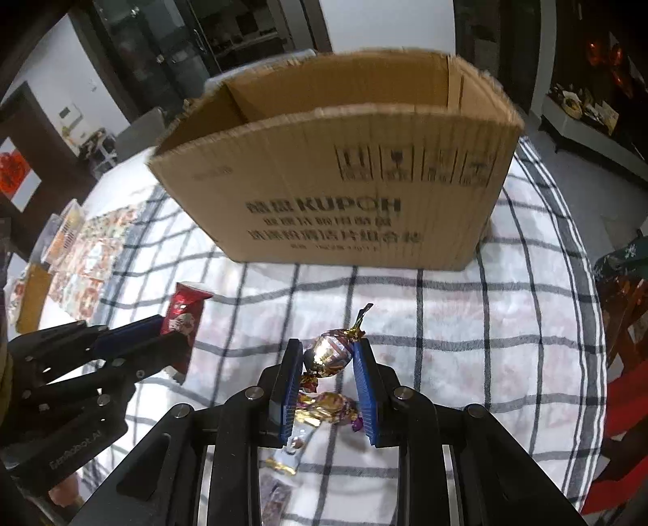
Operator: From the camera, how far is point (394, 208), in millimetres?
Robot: Approximately 142 mm.
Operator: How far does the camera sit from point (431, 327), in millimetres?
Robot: Approximately 187 mm.
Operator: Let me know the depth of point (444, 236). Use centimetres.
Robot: Approximately 15.7 cm.
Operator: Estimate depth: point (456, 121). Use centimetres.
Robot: Approximately 8.0 cm.
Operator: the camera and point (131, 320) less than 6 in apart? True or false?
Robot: False.
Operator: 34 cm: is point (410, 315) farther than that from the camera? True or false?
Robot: False.
